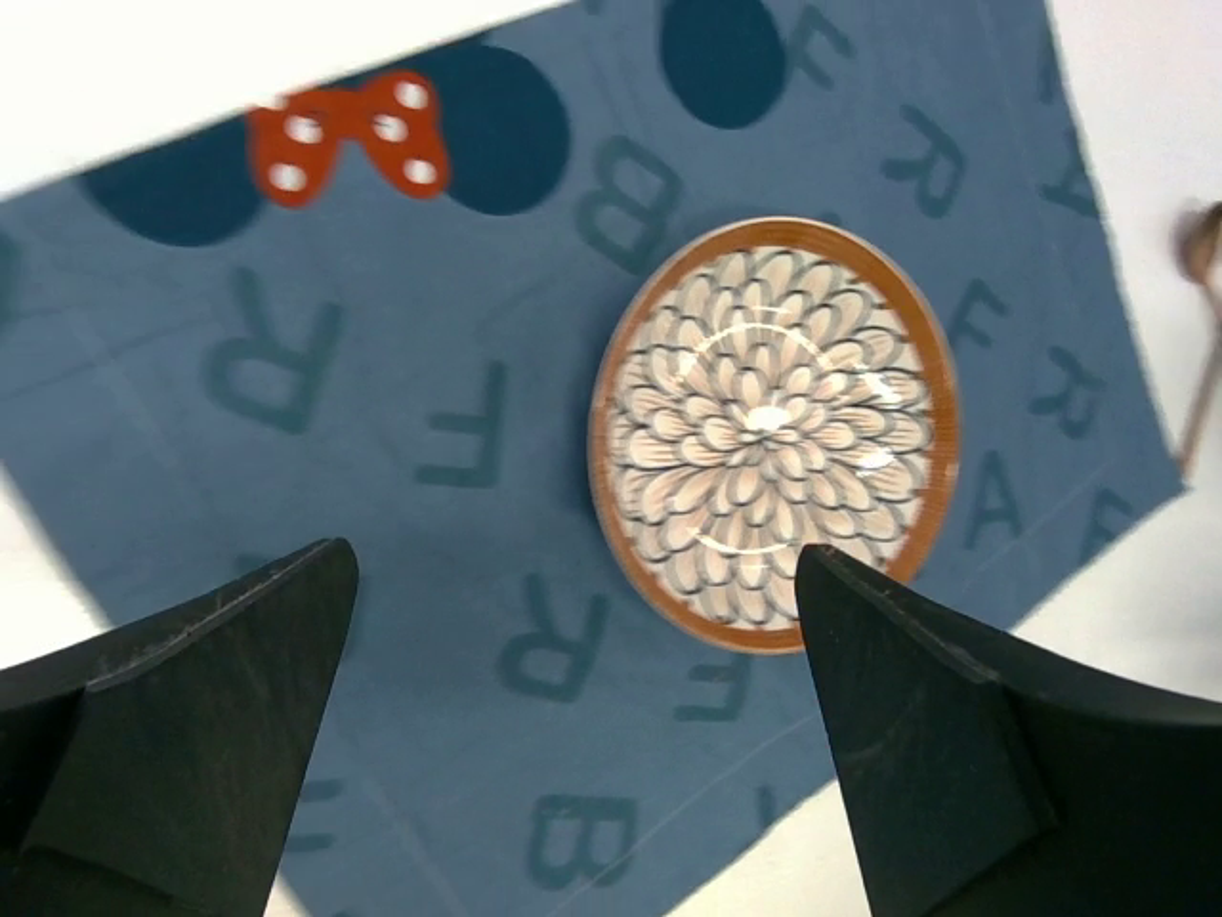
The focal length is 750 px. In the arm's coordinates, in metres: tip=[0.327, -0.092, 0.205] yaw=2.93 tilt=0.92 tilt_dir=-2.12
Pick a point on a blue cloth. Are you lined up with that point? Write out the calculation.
Blue cloth: pixel (239, 377)
Where the gripper would land if lowered straight down: (418, 494)
Offset right in the picture ≈ -0.070 m
Offset up in the picture ≈ 0.047 m
Picture right, in the arm's axes = (cos(yaw), sin(yaw)) = (cos(2.93), sin(2.93)) = (-0.978, 0.210)
Picture up, in the arm's axes = (-sin(yaw), cos(yaw)) = (-0.210, -0.978)
Move = offset right × picture right + offset up × picture up = -0.070 × (-0.978, 0.210) + 0.047 × (-0.210, -0.978) = (0.059, -0.061) m
Target = tip + move = (0.327, -0.092) + (0.059, -0.061) = (0.386, -0.153) m
Distance to move = √(0.059² + (-0.061)²) = 0.085 m
Lined up (within 0.02 m)? 0.085 ≥ 0.02, so no
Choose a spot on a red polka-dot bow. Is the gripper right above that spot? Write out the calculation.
Red polka-dot bow: pixel (388, 115)
Where the gripper would land if lowered straight down: (418, 494)
Offset right in the picture ≈ -0.013 m
Offset up in the picture ≈ 0.158 m
Picture right, in the arm's axes = (cos(yaw), sin(yaw)) = (cos(2.93), sin(2.93)) = (-0.978, 0.210)
Picture up, in the arm's axes = (-sin(yaw), cos(yaw)) = (-0.210, -0.978)
Move = offset right × picture right + offset up × picture up = -0.013 × (-0.978, 0.210) + 0.158 × (-0.210, -0.978) = (-0.020, -0.157) m
Target = tip + move = (0.327, -0.092) + (-0.020, -0.157) = (0.307, -0.249) m
Distance to move = √((-0.020)² + (-0.157)²) = 0.158 m
Lined up (within 0.02 m)? 0.158 ≥ 0.02, so no
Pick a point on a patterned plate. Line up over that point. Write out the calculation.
Patterned plate: pixel (778, 411)
Where the gripper would land if lowered straight down: (418, 494)
Offset right in the picture ≈ 0.178 m
Offset up in the picture ≈ 0.039 m
Picture right, in the arm's axes = (cos(yaw), sin(yaw)) = (cos(2.93), sin(2.93)) = (-0.978, 0.210)
Picture up, in the arm's axes = (-sin(yaw), cos(yaw)) = (-0.210, -0.978)
Move = offset right × picture right + offset up × picture up = 0.178 × (-0.978, 0.210) + 0.039 × (-0.210, -0.978) = (-0.182, -0.001) m
Target = tip + move = (0.327, -0.092) + (-0.182, -0.001) = (0.145, -0.093) m
Distance to move = √((-0.182)² + (-0.001)²) = 0.182 m
Lined up to begin with (within 0.02 m)? 0.182 ≥ 0.02, so no
